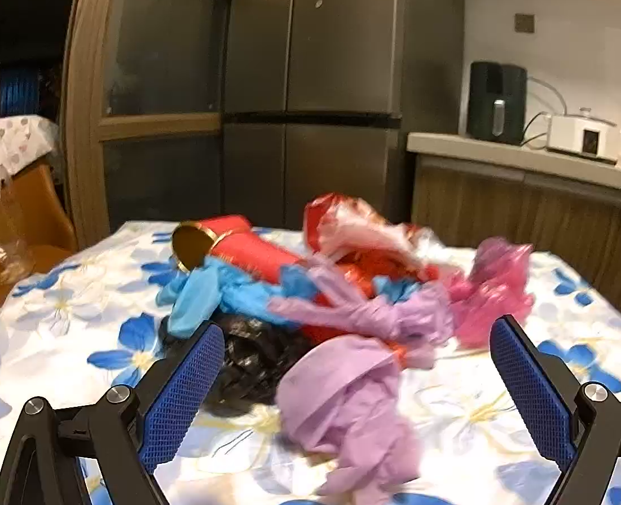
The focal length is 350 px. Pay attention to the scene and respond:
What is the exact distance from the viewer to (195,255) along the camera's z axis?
373 mm

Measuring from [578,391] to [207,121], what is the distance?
1382 millimetres

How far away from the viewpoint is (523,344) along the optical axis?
0.278 ft

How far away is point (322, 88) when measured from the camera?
0.907 meters

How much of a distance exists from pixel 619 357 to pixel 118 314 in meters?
0.478

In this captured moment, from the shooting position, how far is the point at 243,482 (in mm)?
151

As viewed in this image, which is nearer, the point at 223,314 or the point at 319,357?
the point at 319,357

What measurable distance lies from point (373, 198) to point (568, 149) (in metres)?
0.662

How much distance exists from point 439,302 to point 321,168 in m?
0.805

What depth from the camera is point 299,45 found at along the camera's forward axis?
909 millimetres

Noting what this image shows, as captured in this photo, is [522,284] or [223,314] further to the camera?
[522,284]

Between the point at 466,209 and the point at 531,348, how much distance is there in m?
0.895

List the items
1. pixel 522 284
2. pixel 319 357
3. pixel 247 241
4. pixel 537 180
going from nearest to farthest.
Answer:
pixel 319 357 < pixel 522 284 < pixel 247 241 < pixel 537 180

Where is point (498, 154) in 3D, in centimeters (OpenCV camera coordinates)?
(48.5, -25.2, 77.1)

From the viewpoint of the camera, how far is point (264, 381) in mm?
203

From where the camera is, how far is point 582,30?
82.1cm

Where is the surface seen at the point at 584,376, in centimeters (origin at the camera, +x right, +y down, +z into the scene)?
(22.0, 10.9, 20.4)

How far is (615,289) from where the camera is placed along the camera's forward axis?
0.653 meters

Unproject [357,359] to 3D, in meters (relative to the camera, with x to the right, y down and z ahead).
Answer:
(0.024, 0.057, 0.175)

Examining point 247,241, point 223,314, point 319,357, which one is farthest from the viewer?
point 247,241

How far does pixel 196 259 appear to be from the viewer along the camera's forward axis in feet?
1.227

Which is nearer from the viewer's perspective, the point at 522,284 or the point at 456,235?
the point at 522,284

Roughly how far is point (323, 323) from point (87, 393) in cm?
17.7
